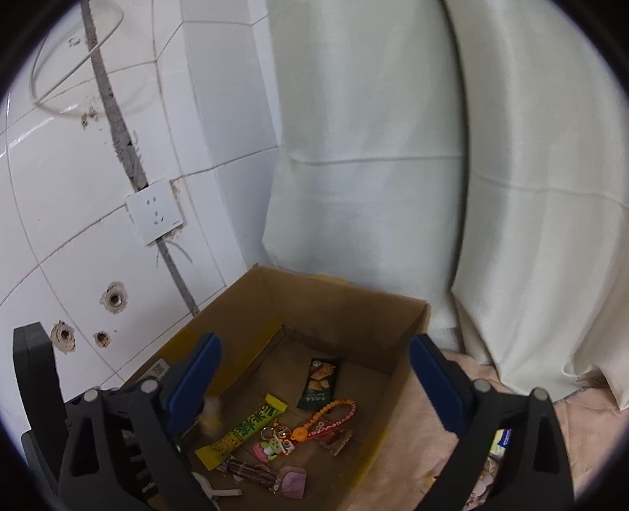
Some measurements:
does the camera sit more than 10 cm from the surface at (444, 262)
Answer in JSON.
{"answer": true}

